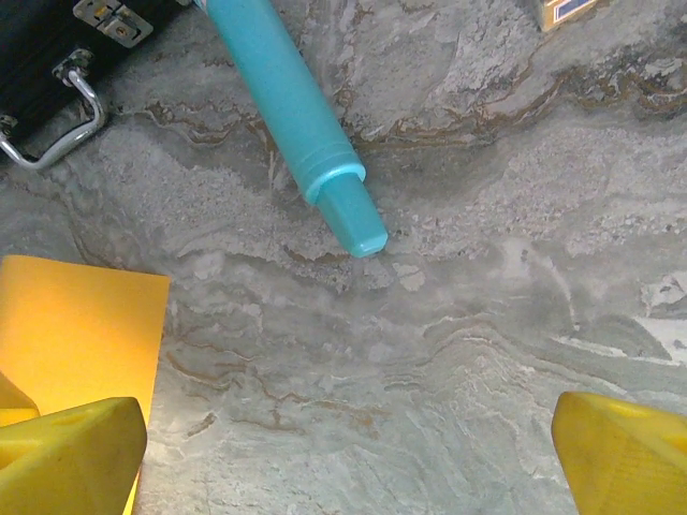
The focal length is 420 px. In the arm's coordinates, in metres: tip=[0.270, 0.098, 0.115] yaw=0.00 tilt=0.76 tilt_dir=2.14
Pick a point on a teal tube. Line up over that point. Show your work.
Teal tube: pixel (323, 161)
Spot straight below the gripper: (455, 375)
Error right in the image ≈ -0.045 m
Error up in the image ≈ 0.095 m
Image right, in the arm's axes = (cos(yaw), sin(yaw)) = (cos(0.00), sin(0.00)) = (1.000, 0.000)
Image up, in the arm's axes = (-sin(yaw), cos(yaw)) = (0.000, 1.000)
Move = error right × image right + error up × image up = -0.045 × (1.000, 0.000) + 0.095 × (0.000, 1.000) = (-0.045, 0.095) m
Target = tip + move = (0.270, 0.098) + (-0.045, 0.095) = (0.225, 0.193) m
Length of the move = √((-0.045)² + 0.095²) = 0.105 m
Lined up before moving (within 0.02 m)? 0.105 ≥ 0.02, so no
